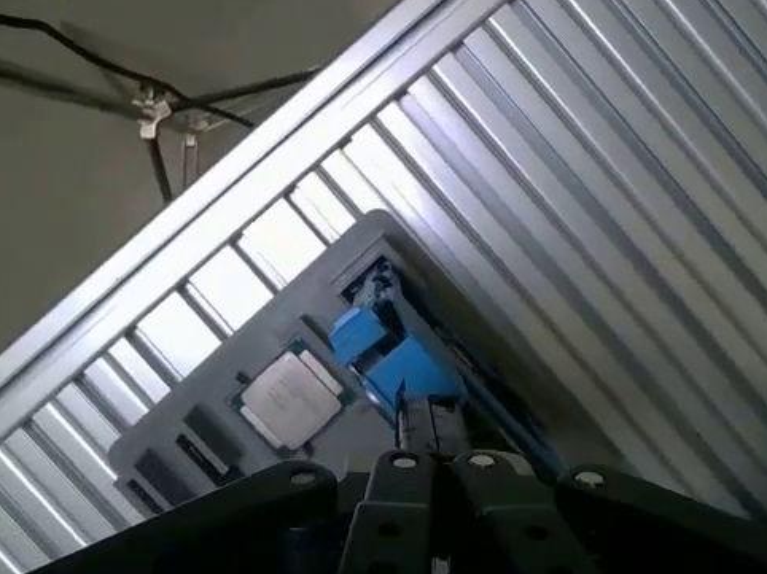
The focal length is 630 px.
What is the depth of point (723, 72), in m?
0.340
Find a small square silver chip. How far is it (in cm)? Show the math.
Position in the image: (290, 398)
Edges: (258, 430), (326, 369)
Span in pixels = √((326 - 258)² + (430 - 369)²) = 91 px
True span ≈ 4.9 cm
Distance from the camera = focal length × true span / span in pixels = 630 × 4.9 / 91 = 33.9 cm
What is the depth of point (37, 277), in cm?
116.7
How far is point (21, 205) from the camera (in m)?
1.162
